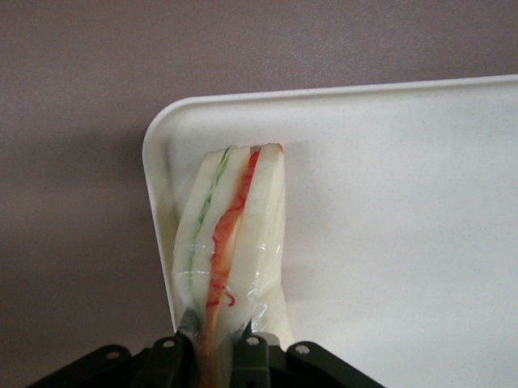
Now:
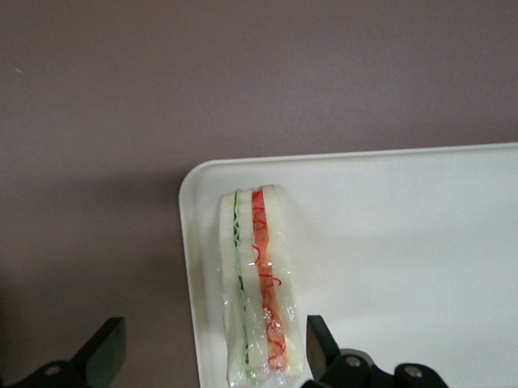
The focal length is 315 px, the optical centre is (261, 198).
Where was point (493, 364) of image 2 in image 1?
out of view
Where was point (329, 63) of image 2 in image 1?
out of view
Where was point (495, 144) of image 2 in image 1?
out of view
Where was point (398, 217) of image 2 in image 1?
[464, 181]
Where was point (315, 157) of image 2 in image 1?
[345, 92]
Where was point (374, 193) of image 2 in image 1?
[430, 147]
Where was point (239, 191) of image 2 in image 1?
[231, 147]
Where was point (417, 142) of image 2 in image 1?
[502, 66]
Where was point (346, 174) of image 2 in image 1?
[390, 118]
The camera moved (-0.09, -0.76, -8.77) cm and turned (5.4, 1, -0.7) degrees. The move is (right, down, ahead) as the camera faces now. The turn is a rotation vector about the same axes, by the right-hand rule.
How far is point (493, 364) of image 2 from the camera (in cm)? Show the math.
Same point in image 1: out of view, so can't triangulate
Depth: about 31.3 cm
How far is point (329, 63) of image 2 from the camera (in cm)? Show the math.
Same point in image 1: out of view, so can't triangulate
Depth: about 26.5 cm
